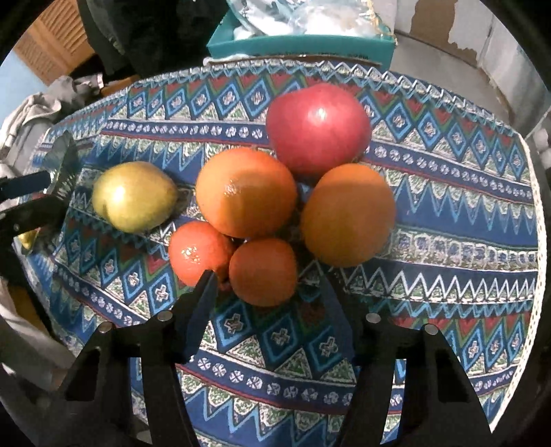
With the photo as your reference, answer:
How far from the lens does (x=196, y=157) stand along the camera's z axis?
19.6cm

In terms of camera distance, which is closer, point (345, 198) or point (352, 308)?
point (352, 308)

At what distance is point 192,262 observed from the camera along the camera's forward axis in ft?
0.419

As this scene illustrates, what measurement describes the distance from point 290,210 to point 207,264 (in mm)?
61

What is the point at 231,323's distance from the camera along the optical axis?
14.8 centimetres

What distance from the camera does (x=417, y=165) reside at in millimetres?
152

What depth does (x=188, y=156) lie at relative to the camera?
19.7cm

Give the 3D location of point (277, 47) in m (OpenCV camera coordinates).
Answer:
(0.019, -0.308, 0.281)

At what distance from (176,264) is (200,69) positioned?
241 millimetres

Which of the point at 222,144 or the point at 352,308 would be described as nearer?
the point at 352,308

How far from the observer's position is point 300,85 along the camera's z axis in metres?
0.178

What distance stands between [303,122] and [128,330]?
137 mm

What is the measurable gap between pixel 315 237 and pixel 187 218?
11.7cm

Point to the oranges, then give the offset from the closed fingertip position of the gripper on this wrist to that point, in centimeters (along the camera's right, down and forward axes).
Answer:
(246, 192), offset (-1.2, -5.3, -1.3)

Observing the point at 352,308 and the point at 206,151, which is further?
the point at 206,151

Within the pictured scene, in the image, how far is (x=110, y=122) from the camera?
8.41 inches

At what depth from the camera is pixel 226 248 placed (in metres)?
0.136

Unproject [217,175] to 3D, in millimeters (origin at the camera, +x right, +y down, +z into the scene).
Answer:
(-29, -28, 120)
